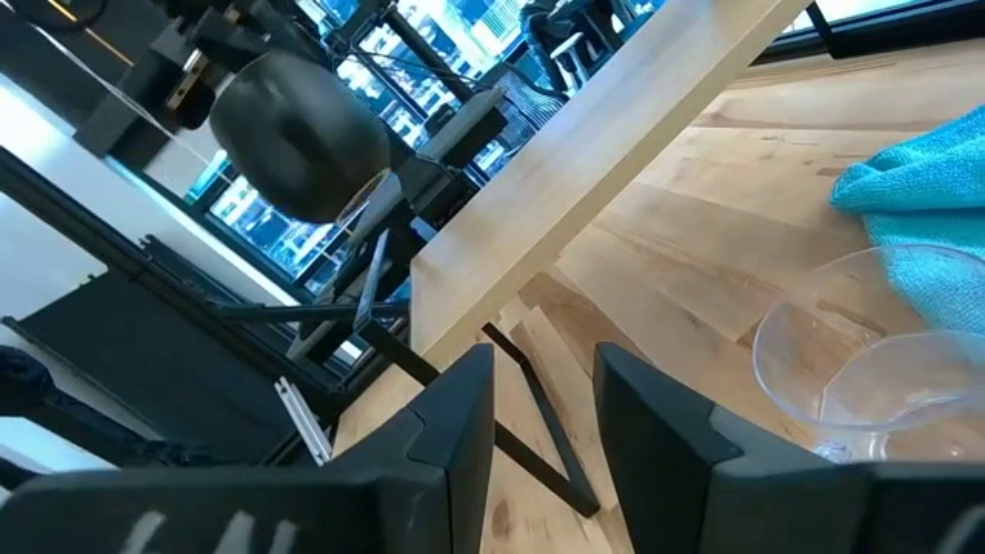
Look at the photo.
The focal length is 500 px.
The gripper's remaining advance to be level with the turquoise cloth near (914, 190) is 161 mm.
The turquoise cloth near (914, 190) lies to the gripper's right.
